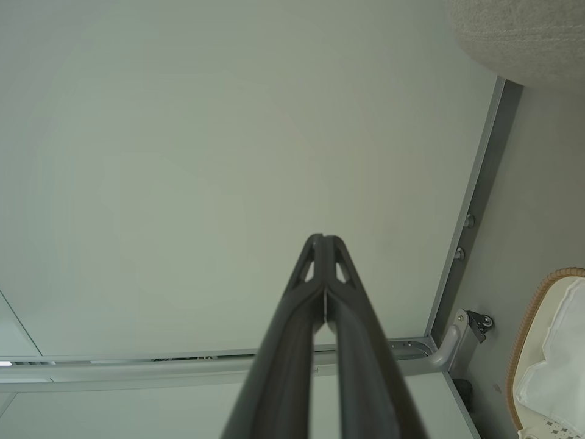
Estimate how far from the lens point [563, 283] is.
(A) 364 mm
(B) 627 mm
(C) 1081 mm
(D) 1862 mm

A

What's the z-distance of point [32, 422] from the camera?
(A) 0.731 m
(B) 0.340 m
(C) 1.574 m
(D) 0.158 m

A

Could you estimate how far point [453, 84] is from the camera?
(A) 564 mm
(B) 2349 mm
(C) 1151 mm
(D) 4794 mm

A

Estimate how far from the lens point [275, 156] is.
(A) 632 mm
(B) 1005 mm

A

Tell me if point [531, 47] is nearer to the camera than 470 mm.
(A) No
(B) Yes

B

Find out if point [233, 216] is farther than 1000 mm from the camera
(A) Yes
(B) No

B

